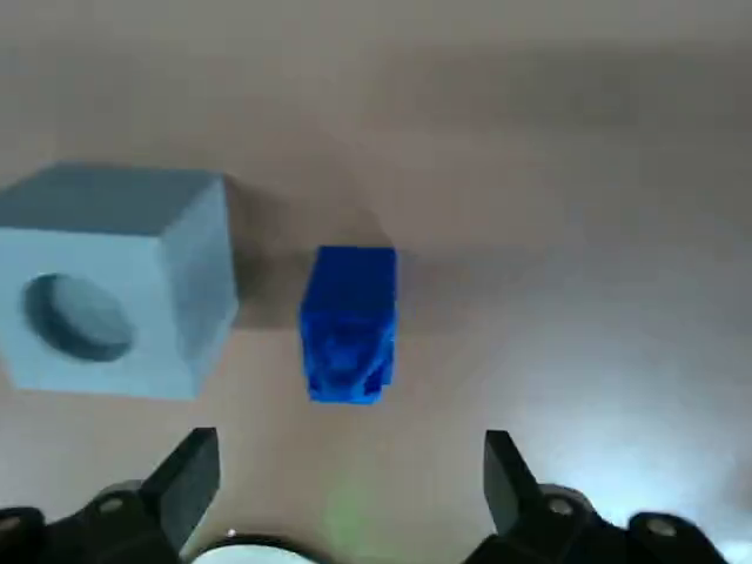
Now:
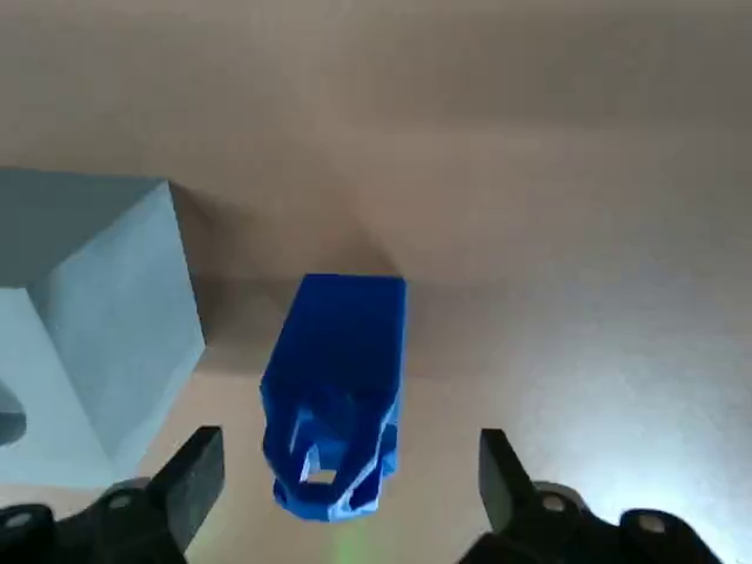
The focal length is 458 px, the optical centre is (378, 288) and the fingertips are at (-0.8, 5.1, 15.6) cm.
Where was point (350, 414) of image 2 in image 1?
[358, 337]
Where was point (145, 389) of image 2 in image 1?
[206, 328]
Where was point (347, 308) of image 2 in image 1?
[356, 267]
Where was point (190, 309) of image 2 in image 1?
[229, 277]
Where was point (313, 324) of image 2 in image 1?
[333, 277]
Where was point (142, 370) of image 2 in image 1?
[205, 314]
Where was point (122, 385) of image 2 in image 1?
[195, 321]
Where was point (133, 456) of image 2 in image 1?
[200, 377]
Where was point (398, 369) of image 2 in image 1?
[393, 310]
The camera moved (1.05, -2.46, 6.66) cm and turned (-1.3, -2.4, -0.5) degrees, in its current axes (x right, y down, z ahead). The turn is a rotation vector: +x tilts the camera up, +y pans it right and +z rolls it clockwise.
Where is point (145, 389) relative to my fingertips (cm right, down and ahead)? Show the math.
Match in image 1: (206, 328)
Lens distortion: small
Without the rotation = (206, 328) rotated by (1.3, 2.4, 0.5) degrees = (228, 316)
Shift in x = 228 - 145 = 83 px
Pixels from centre = 228 - 378 = -150 px
Depth = (focal length * move right - pixels from centre * move ahead) / shift = (458 * 1.05 - (-150) * 6.66) / 83 = (480.9 - (-999)) / 83 = 1479.9 / 83 = 17.8 cm
Right of the camera ≈ -9.2 cm
Down from the camera ≈ 4.0 cm
Offset = (right, down, depth) - fingertips = (-9.2, 4.0, 17.8) - (-0.8, 5.1, 15.6) = (-8.4, -1.1, 2.2) cm
Would closing now pinch that exact spot? no
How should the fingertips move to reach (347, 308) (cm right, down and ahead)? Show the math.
Match in image 1: (356, 267)
Lens distortion: small
Without the rotation = (356, 267) rotated by (1.3, 2.4, 0.5) degrees = (375, 256)
Shift in y = 256 - 308 = -52 px
Pixels from centre = 256 - 288 = -32 px
Depth = (focal length * move down - pixels from centre * move ahead) / shift = (458 * (-2.46) - (-32) * 6.66) / (-52) = (-1126.68 - (-213.12)) / (-52) = -913.56 / (-52) = 17.6 cm
Right of the camera = (x - centre x) * depth / focal length = (347 - 378) * 17.6 / 458 = -1.2 cm
Down from the camera = (y - centre y) * depth / focal length = (308 - 288) * 17.6 / 458 = 0.8 cm
Offset = (right, down, depth) - fingertips = (-1.2, 0.8, 17.6) - (-0.8, 5.1, 15.6) = (-0.4, -4.3, 2.0) cm
Would closing now pinch that exact spot? no
